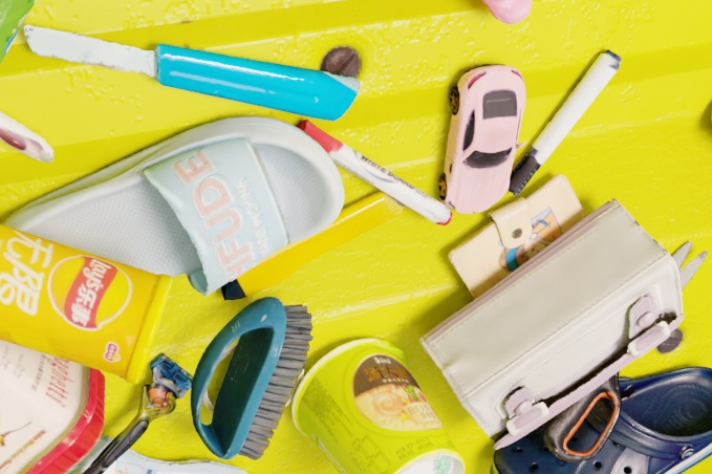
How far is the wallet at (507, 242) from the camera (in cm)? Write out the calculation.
Edge pixels: (457, 274), (572, 190)
Real size across the view ~ 11.7 cm
Apparent size = sqrt((572 - 457)**2 + (274 - 190)**2) = 142 px
Focal length ~ 960 px
Depth = focal length * real size / apparent size = 960 * 11.7 / 142 = 79.1 cm
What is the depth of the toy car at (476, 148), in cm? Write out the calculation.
Edge pixels: (492, 64), (473, 213)
Real size across the view ~ 11.2 cm
Apparent size = sqrt((492 - 473)**2 + (213 - 64)**2) = 150 px
Depth = focal length * real size / apparent size = 960 * 11.2 / 150 = 71.7 cm
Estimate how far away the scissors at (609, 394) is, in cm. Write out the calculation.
Edge pixels: (707, 253), (555, 454)
Real size across the view ~ 22.6 cm
Apparent size = sqrt((707 - 555)**2 + (454 - 253)**2) = 252 px
Depth = focal length * real size / apparent size = 960 * 22.6 / 252 = 86.1 cm
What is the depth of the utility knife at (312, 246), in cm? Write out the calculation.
Edge pixels: (223, 295), (392, 199)
Real size across the view ~ 14.7 cm
Apparent size = sqrt((392 - 223)**2 + (295 - 199)**2) = 194 px
Depth = focal length * real size / apparent size = 960 * 14.7 / 194 = 72.7 cm
